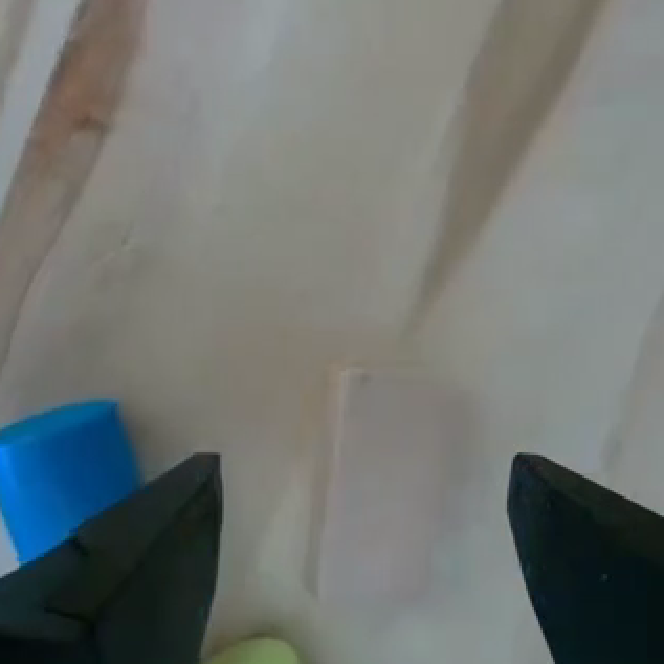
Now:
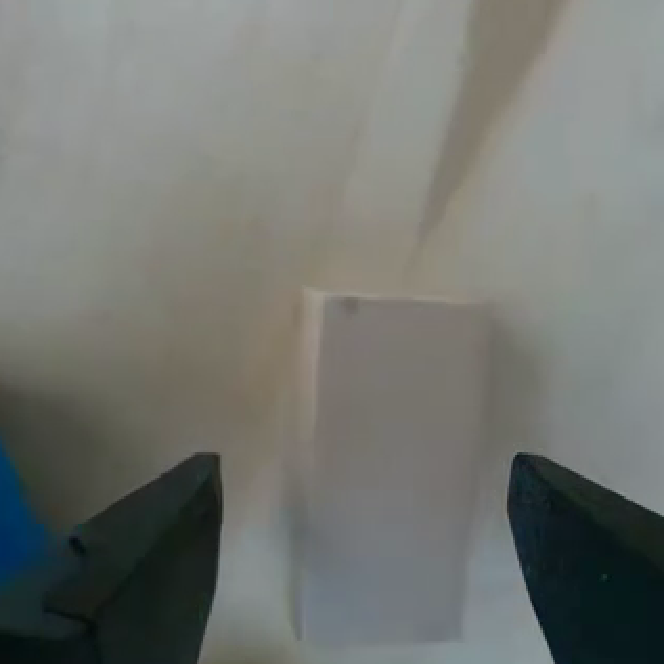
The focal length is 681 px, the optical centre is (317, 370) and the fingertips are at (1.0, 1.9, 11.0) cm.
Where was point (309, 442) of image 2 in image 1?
[335, 464]
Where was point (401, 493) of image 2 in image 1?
[394, 497]
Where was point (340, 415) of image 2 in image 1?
[357, 448]
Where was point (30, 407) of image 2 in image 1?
[147, 433]
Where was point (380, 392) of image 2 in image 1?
[383, 434]
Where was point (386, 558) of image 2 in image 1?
[382, 539]
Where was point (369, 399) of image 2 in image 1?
[376, 438]
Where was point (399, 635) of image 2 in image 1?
[390, 595]
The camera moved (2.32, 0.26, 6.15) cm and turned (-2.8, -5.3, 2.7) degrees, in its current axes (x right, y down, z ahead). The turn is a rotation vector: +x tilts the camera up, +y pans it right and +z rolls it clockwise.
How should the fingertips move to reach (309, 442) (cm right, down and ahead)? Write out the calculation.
Match in image 1: (335, 464)
Lens distortion: small
Without the rotation = (335, 464) rotated by (2.8, 5.3, -2.7) degrees = (402, 428)
Shift in x = 402 - 309 = 93 px
Pixels from centre = 402 - 317 = 85 px
Depth = (focal length * move right - pixels from centre * move ahead) / shift = (681 * 2.32 - 85 * 6.15) / 93 = (1579.92 - 522.75) / 93 = 1057.17 / 93 = 11.4 cm
Right of the camera = (x - centre x) * depth / focal length = (309 - 317) * 11.4 / 681 = -0.1 cm
Down from the camera = (y - centre y) * depth / focal length = (442 - 370) * 11.4 / 681 = 1.2 cm
From the fingertips = (right, down, depth) - fingertips = (-0.1, 1.2, 11.4) - (1.0, 1.9, 11.0) = (-1.1, -0.7, 0.4) cm
Between the fingers? maybe
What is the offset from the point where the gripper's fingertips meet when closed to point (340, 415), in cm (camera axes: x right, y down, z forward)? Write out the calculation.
Match in image 1: (357, 448)
Lens distortion: small
Without the rotation = (357, 448) rotated by (2.8, 5.3, -2.7) degrees = (423, 412)
Shift in x = 423 - 340 = 83 px
Pixels from centre = 423 - 317 = 106 px
Depth = (focal length * move right - pixels from centre * move ahead) / shift = (681 * 2.32 - 106 * 6.15) / 83 = (1579.92 - 651.9) / 83 = 928.02 / 83 = 11.2 cm
Right of the camera = (x - centre x) * depth / focal length = (340 - 317) * 11.2 / 681 = 0.4 cm
Down from the camera = (y - centre y) * depth / focal length = (415 - 370) * 11.2 / 681 = 0.7 cm
From the fingertips = (right, down, depth) - fingertips = (0.4, 0.7, 11.2) - (1.0, 1.9, 11.0) = (-0.6, -1.2, 0.2) cm
Between the fingers? maybe
